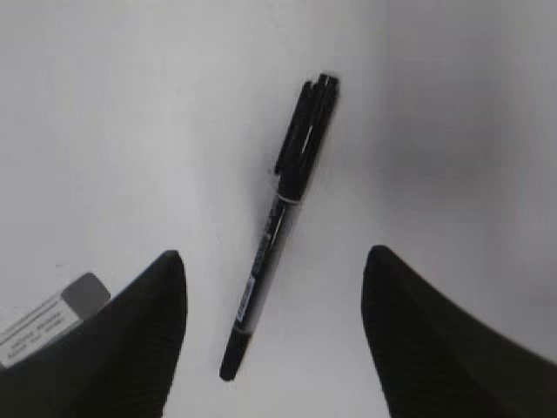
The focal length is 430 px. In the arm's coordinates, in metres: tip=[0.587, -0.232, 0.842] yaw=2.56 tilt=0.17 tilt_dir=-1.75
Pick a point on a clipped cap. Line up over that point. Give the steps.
Clipped cap: pixel (303, 157)
Spot straight below the gripper: (282, 221)
Error right in the image ≈ 0.008 m
Error up in the image ≈ 0.027 m
Image right, in the arm's axes = (cos(yaw), sin(yaw)) = (cos(2.56), sin(2.56)) = (-0.836, 0.549)
Image up, in the arm's axes = (-sin(yaw), cos(yaw)) = (-0.549, -0.836)
Move = error right · image right + error up · image up = 0.008 · (-0.836, 0.549) + 0.027 · (-0.549, -0.836) = (-0.022, -0.018) m
Goal = tip + move = (0.587, -0.232) + (-0.022, -0.018) = (0.565, -0.250) m
Length of the move = √((-0.022)² + (-0.018)²) = 0.028 m
Lined up already (within 0.02 m)? 0.028 ≥ 0.02, so no
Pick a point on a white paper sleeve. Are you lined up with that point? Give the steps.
White paper sleeve: pixel (53, 315)
Spot straight below the gripper: (282, 221)
Error right in the image ≈ -0.095 m
Error up in the image ≈ -0.041 m
Image right, in the arm's axes = (cos(yaw), sin(yaw)) = (cos(2.56), sin(2.56)) = (-0.836, 0.549)
Image up, in the arm's axes = (-sin(yaw), cos(yaw)) = (-0.549, -0.836)
Move = error right · image right + error up · image up = -0.095 · (-0.836, 0.549) + (-0.041) · (-0.549, -0.836) = (0.102, -0.018) m
Goal = tip + move = (0.587, -0.232) + (0.102, -0.018) = (0.689, -0.250) m
Length of the move = √(0.102² + (-0.018)²) = 0.104 m
Lined up (within 0.02 m)? 0.104 ≥ 0.02, so no
